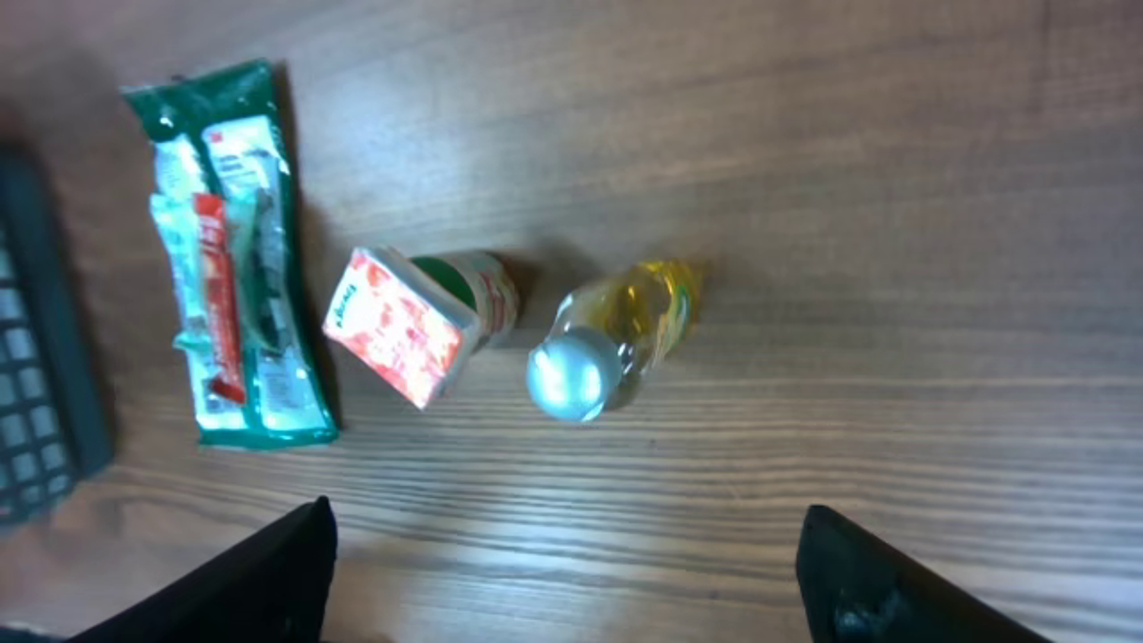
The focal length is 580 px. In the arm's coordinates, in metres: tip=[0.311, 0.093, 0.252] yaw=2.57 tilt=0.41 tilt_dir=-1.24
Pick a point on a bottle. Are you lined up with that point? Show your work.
Bottle: at (625, 318)
Spot straight below the gripper: (714, 306)
Gap right in the image ≈ -0.024 m
Gap up in the image ≈ 0.012 m, after correcting for the viewing angle (in raw pixels, the point is below the landing spot)
Image right, in the arm's axes = (cos(yaw), sin(yaw)) = (cos(2.57), sin(2.57)) = (-0.841, 0.541)
Image up, in the arm's axes = (-sin(yaw), cos(yaw)) = (-0.541, -0.841)
Move = gap right · image right + gap up · image up = -0.024 · (-0.841, 0.541) + 0.012 · (-0.541, -0.841) = (0.014, -0.023) m
New position = tip + move = (0.311, 0.093) + (0.014, -0.023) = (0.325, 0.070) m
Distance to move = √(0.014² + (-0.023)²) = 0.027 m
Lined up (within 0.02 m)? 0.027 ≥ 0.02, so no
